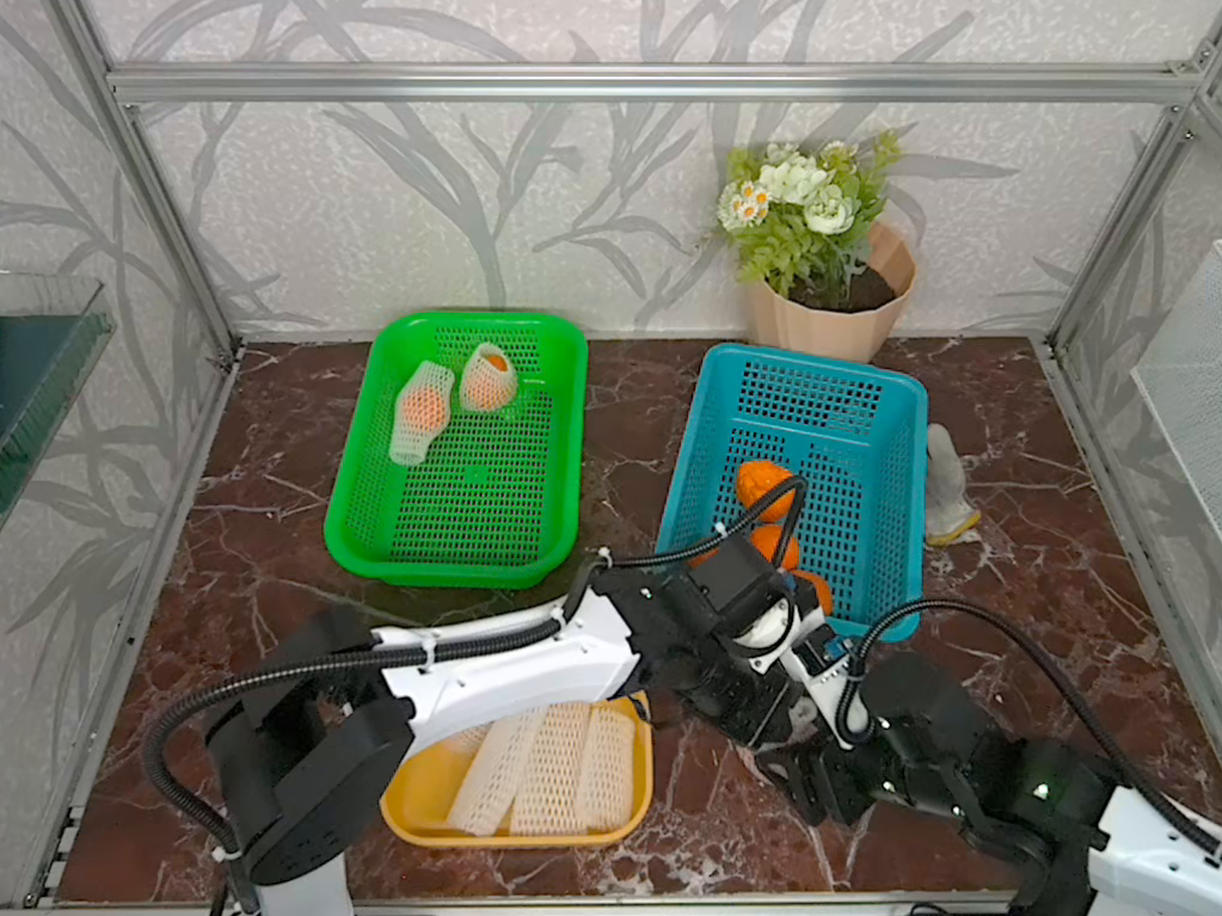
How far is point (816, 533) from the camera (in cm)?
102.5
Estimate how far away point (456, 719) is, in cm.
49.9
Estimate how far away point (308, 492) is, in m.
1.071
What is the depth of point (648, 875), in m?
0.798
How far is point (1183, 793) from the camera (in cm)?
85.0
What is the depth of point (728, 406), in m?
1.110
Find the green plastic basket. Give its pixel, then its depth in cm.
(499, 497), 105.4 cm
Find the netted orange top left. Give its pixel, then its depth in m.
(424, 400), 1.069 m
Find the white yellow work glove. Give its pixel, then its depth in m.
(953, 515), 1.040 m
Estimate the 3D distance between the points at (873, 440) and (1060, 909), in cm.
55.0
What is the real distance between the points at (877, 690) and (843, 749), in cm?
9.7
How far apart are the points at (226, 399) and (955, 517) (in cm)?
93.9
